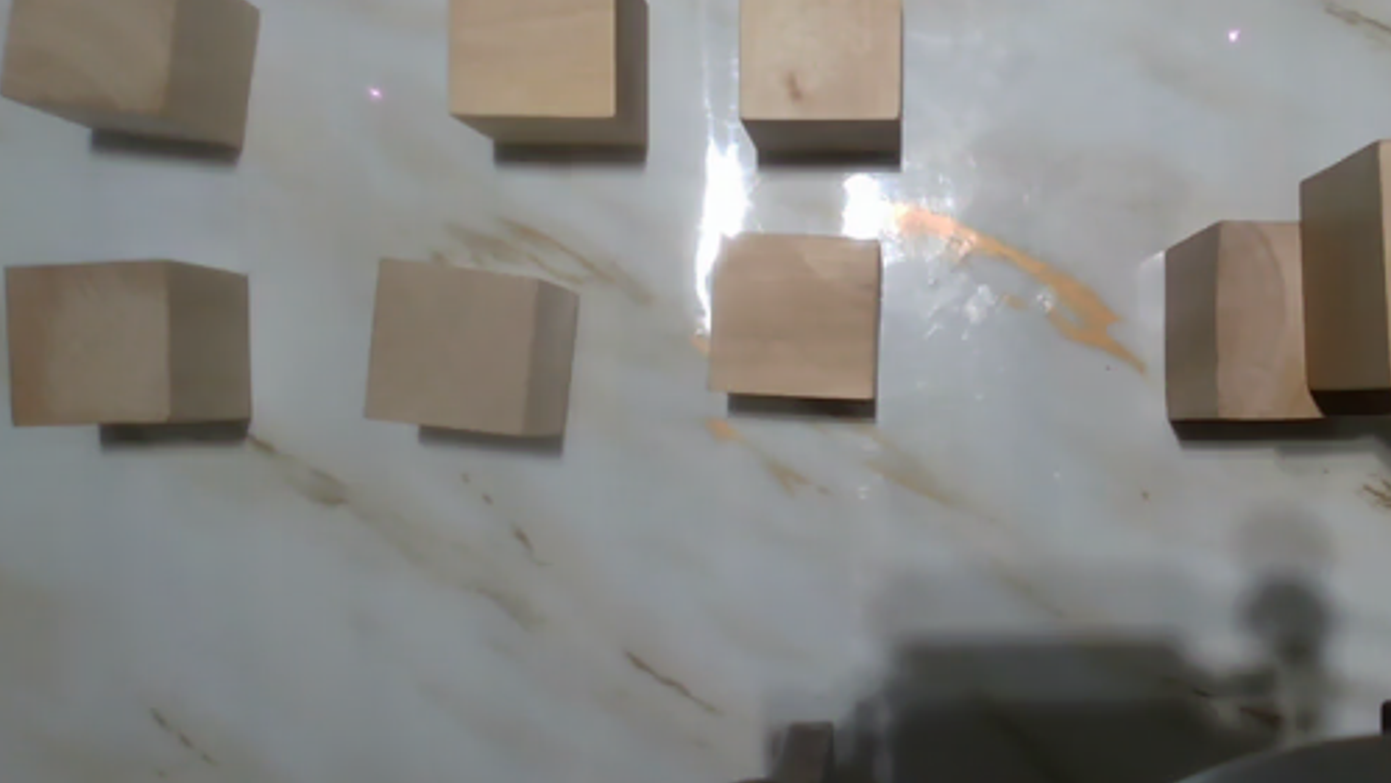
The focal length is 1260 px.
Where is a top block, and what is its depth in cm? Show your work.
Location: (820, 43)
Edge pixels: (740, 52), (901, 52)
Size in the image = 901 - 740 = 161 px
Actual size: about 4.8 cm
Depth = focal length * actual size / size in the image = 1260 * 4.8 / 161 = 37.6 cm
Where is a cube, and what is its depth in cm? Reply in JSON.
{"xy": [132, 34], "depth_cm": 37.5}
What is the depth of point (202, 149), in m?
0.426
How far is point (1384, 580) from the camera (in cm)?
42.7
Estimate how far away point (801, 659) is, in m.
0.428
